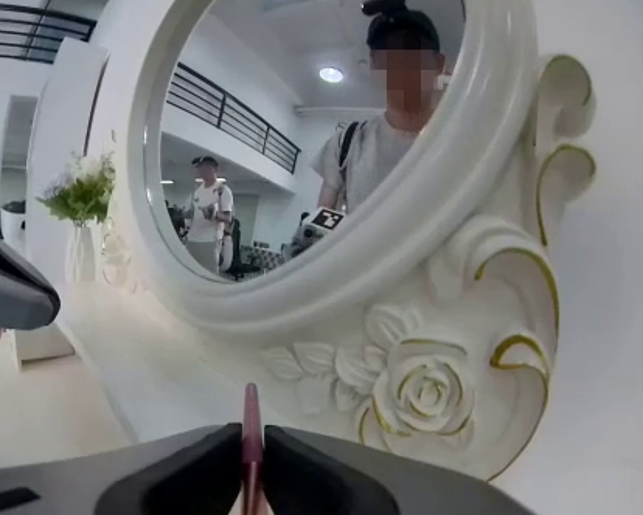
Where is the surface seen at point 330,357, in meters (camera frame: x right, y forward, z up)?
(0.009, 0.170, -0.075)

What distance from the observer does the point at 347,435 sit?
15.5 cm

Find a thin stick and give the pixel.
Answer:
(252,453)

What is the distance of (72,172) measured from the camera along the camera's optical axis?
311mm

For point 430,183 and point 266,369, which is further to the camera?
point 266,369

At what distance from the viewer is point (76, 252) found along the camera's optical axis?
1.124 feet

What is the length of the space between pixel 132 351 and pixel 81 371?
151 millimetres

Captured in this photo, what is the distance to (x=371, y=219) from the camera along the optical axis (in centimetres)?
15.1

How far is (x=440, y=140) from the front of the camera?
0.456 ft

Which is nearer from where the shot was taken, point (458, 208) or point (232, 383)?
point (458, 208)

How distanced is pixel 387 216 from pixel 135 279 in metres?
0.372

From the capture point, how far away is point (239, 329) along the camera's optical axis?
18.9 centimetres

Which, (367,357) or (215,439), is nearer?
(215,439)

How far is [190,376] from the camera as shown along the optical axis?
0.669ft

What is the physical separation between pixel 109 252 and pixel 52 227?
0.991 metres

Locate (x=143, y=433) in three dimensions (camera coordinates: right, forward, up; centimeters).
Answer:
(-12.9, 10.9, -13.0)

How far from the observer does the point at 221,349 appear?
218 millimetres

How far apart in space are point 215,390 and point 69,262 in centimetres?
48.9
